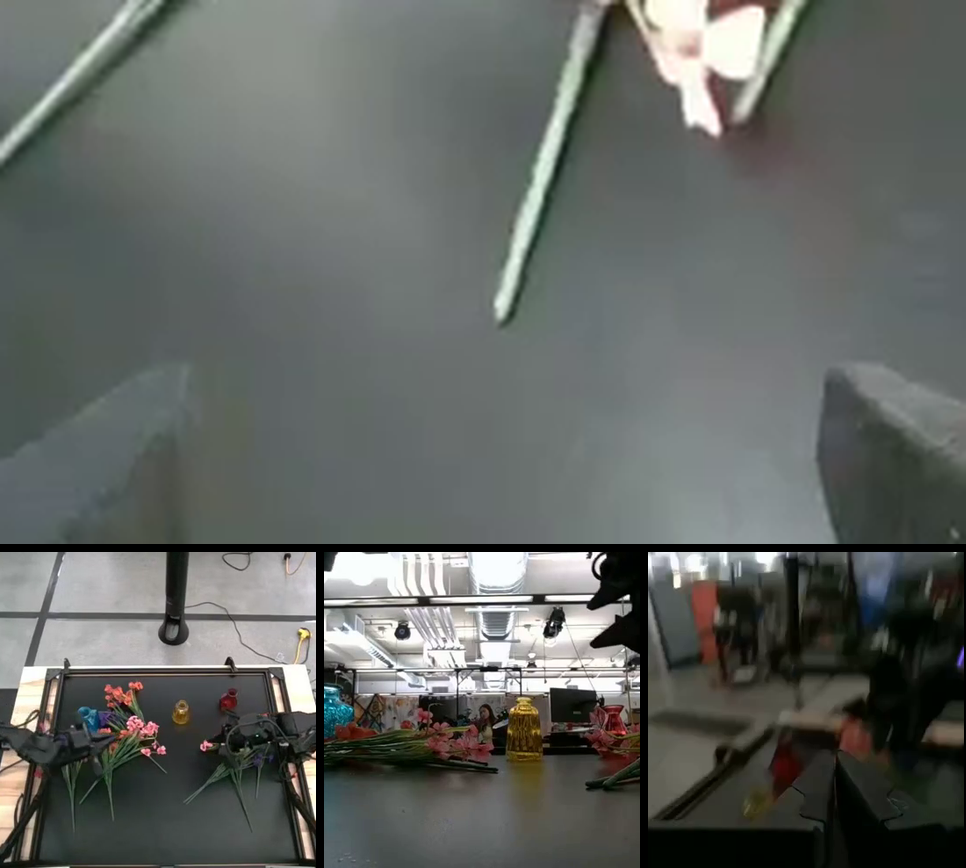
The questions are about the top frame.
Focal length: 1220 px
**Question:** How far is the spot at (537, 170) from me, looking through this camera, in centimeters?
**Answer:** The depth is 33 cm.

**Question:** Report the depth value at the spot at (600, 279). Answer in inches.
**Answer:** Its depth is about 12 in.

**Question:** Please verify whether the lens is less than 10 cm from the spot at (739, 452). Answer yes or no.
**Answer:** No

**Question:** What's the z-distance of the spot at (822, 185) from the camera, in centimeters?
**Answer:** It's roughly 29 cm from the lens.

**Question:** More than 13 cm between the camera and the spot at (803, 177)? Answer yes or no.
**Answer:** Yes

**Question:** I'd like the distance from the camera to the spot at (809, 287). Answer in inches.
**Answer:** The camera is 11 in from the spot at (809, 287).

